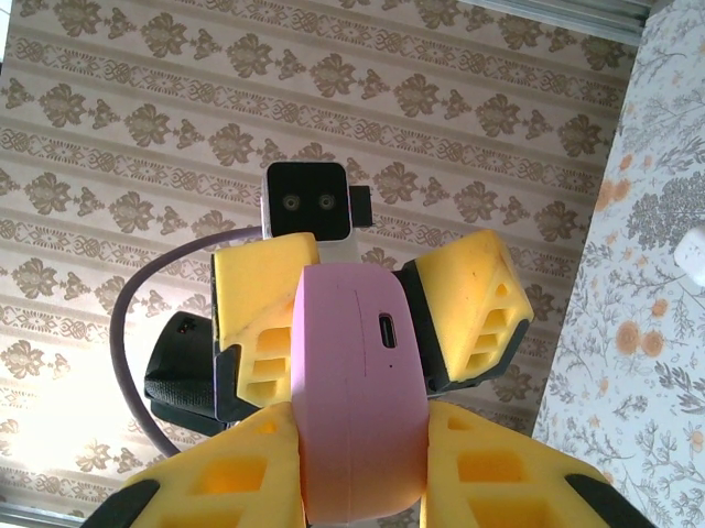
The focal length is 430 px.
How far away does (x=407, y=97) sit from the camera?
682 mm

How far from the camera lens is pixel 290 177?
0.211 metres

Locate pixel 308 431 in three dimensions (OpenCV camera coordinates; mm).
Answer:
(-8, 29, 75)

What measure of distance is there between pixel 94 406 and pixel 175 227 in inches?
13.36

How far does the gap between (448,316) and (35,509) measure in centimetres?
91.5

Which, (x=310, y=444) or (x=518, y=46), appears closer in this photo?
(x=310, y=444)

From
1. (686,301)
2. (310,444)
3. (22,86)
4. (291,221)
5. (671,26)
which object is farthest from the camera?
(22,86)

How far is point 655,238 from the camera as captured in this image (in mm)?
488

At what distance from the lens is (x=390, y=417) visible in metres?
0.077

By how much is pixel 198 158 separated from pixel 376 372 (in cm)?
68.5

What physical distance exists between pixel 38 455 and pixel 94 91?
61.9 cm

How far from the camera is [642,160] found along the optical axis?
0.544 meters

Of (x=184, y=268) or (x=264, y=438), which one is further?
(x=184, y=268)

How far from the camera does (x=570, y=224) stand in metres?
0.705

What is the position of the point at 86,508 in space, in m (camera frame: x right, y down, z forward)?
(-0.469, 0.427, 0.740)

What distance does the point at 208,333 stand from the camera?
0.261 metres

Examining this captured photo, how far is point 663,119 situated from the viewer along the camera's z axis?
52.0 cm

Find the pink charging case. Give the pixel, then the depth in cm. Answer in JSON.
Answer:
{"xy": [358, 375], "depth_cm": 7.9}
